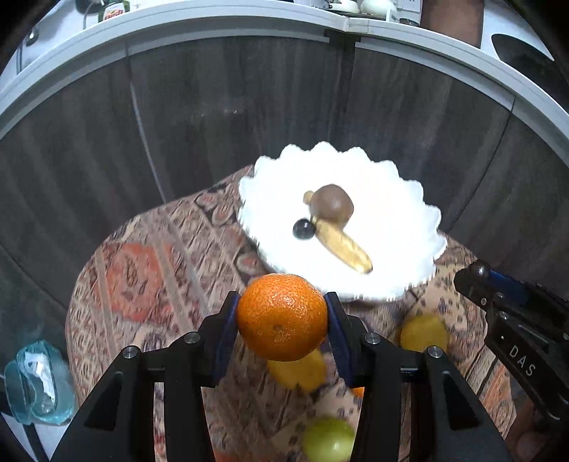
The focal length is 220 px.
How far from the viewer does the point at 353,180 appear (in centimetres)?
35.5

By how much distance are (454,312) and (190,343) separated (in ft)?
1.06

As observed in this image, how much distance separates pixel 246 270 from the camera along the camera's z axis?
0.27 meters

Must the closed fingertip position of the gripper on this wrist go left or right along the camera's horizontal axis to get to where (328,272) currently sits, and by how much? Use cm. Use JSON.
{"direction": "right", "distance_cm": 5.7}

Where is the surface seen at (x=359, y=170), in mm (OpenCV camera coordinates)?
(134, -123, 351)

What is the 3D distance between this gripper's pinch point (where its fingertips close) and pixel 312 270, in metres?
0.13

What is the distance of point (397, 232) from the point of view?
0.30 meters

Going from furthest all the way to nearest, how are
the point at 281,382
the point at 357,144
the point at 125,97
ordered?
the point at 357,144 → the point at 125,97 → the point at 281,382

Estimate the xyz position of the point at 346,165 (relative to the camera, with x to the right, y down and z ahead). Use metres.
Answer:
(0.112, -0.131, 0.354)

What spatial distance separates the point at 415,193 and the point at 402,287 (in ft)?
0.61

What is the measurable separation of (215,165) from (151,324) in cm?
32.2

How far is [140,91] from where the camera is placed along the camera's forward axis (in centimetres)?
22.1

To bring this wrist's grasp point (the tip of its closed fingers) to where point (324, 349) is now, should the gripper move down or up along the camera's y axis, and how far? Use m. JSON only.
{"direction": "down", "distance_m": 0.080}

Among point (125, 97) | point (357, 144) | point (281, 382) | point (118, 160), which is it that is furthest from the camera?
point (357, 144)

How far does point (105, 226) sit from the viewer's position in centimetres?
32.6

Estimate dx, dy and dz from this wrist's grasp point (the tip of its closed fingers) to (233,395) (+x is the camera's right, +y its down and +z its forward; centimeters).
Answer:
(-4.7, 11.6, 4.1)

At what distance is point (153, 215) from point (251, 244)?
7.20 inches

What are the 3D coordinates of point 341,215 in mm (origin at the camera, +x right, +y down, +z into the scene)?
(80, -35, 285)

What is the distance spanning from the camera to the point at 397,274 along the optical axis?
9.68 inches

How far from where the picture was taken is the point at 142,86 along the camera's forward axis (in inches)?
8.60

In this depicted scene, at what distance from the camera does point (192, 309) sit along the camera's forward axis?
0.23 metres

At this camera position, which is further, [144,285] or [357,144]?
[357,144]

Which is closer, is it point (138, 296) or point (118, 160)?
point (138, 296)

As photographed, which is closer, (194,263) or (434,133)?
(194,263)

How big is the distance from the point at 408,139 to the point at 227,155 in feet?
1.22

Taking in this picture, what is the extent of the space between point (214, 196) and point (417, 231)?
0.33 meters

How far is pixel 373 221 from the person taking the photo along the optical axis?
0.32 m
